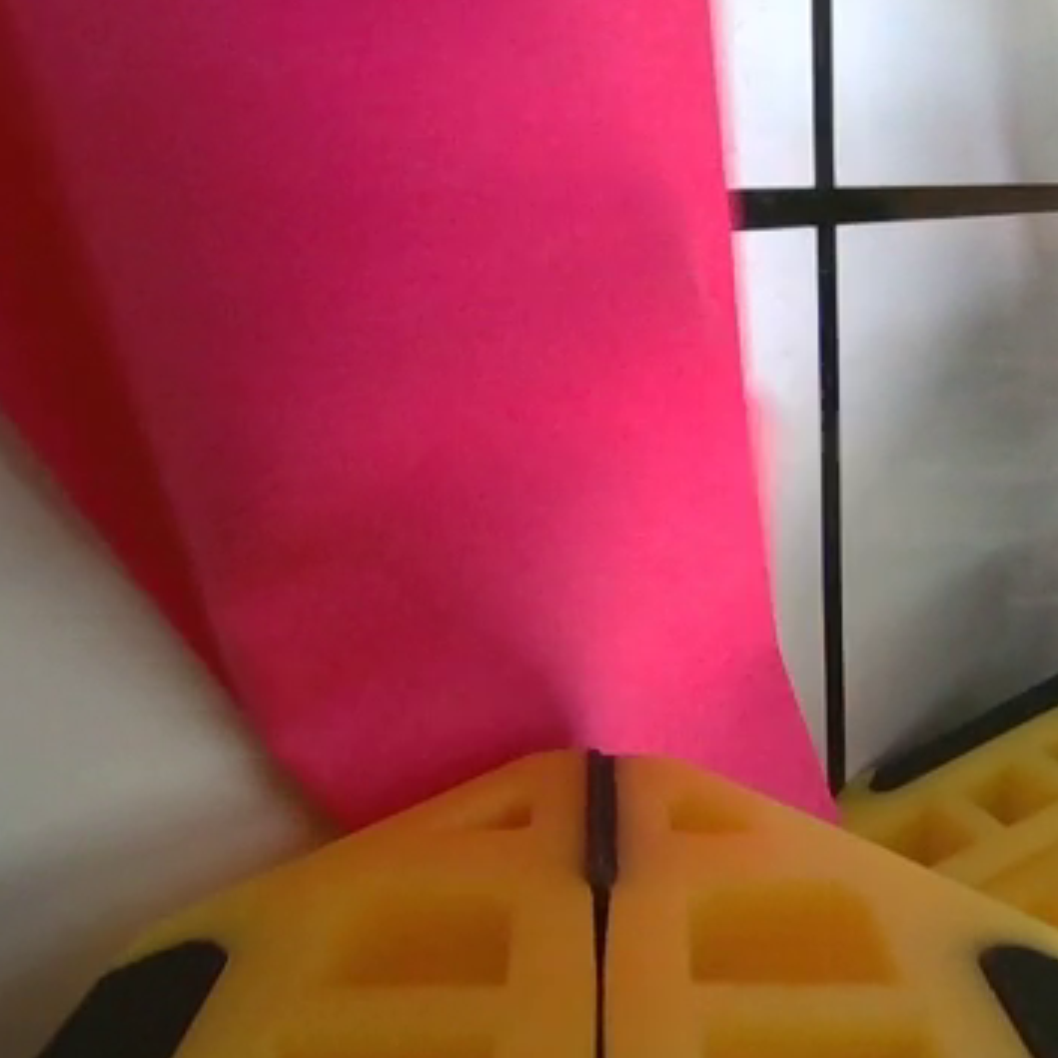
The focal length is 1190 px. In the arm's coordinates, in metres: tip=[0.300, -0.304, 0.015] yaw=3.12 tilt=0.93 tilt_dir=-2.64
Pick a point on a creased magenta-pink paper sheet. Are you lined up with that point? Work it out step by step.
Creased magenta-pink paper sheet: at (226, 16)
Going straight down, the gripper lands at: (540, 791)
Error right in the image ~ -0.033 m
Error up in the image ~ 0.056 m
Image right, in the arm's axes = (cos(yaw), sin(yaw)) = (cos(3.12), sin(3.12)) = (-1.000, 0.022)
Image up, in the arm's axes = (-sin(yaw), cos(yaw)) = (-0.022, -1.000)
Move = error right * image right + error up * image up = -0.033 * (-1.000, 0.022) + 0.056 * (-0.022, -1.000) = (0.032, -0.057) m
New position = tip + move = (0.300, -0.304) + (0.032, -0.057) = (0.332, -0.361) m
Length of the move = sqrt(0.032**2 + (-0.057)**2) = 0.065 m
Lined up (within 0.02 m)? 0.065 >= 0.02, so no
